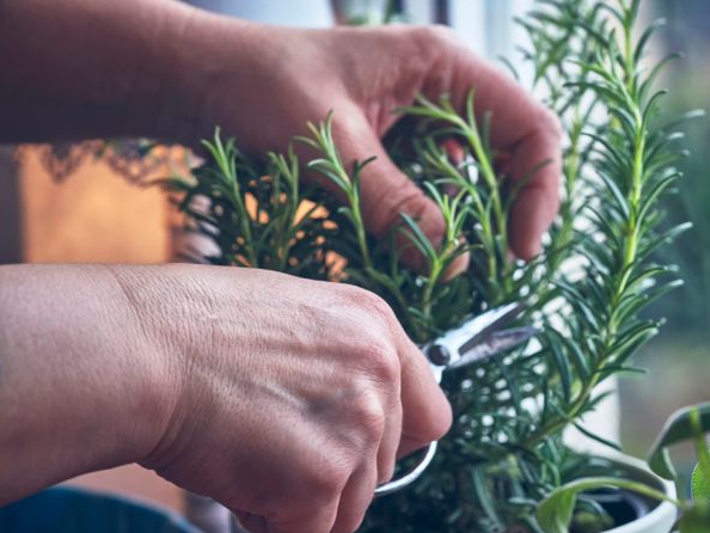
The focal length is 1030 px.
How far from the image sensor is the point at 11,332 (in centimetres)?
33

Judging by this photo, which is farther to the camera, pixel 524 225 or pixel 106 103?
pixel 106 103

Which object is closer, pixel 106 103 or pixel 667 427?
pixel 667 427

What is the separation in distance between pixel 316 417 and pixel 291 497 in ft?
0.10

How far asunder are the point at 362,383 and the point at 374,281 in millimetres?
93

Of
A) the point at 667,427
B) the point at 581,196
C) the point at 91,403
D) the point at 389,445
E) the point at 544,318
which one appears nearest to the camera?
the point at 667,427

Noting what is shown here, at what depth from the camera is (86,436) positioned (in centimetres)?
34

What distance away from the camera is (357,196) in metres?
0.46

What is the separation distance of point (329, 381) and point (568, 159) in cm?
22

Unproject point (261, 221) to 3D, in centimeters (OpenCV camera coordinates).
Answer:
(-4, -2, 48)

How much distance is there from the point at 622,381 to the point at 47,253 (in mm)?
1101

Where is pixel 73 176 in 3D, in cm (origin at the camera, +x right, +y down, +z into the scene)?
(-45, -15, 166)

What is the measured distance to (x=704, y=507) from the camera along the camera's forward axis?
231 millimetres

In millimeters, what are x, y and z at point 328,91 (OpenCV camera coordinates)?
(-14, -89, 522)

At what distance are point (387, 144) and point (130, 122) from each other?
0.59 ft

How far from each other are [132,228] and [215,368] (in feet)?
4.05

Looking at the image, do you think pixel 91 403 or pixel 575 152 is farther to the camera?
pixel 575 152

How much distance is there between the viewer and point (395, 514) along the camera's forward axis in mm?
482

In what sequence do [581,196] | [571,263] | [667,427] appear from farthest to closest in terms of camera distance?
1. [571,263]
2. [581,196]
3. [667,427]

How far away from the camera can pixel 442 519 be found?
0.48 meters

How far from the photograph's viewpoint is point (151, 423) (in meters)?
0.35

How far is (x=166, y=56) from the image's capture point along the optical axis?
0.58 m

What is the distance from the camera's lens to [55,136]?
66 centimetres
